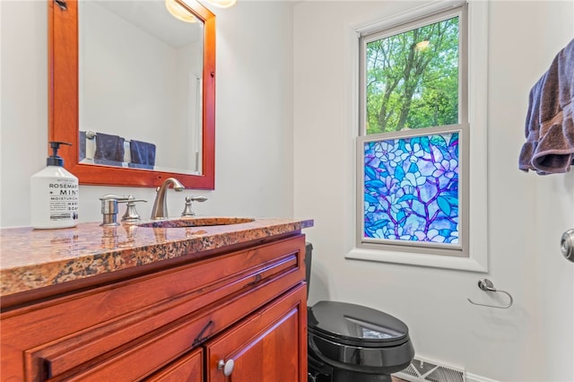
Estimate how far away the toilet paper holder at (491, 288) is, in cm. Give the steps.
Edge pixels: (477, 282), (512, 304)
Actual span ~ 20.0 cm
Span in the image = sqrt((512 - 477)**2 + (304 - 282)**2) = 41 px
Focal length ~ 280 px
Distance from the camera = focal length * actual span / span in the image = 280 * 20.0 / 41 = 136.6 cm
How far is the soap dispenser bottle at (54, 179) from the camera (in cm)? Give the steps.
Edge pixels: (54, 141), (54, 229)
Actual span ~ 20.2 cm
Span in the image = 229 - 141 = 88 px
Distance from the camera = focal length * actual span / span in the image = 280 * 20.2 / 88 = 64.3 cm
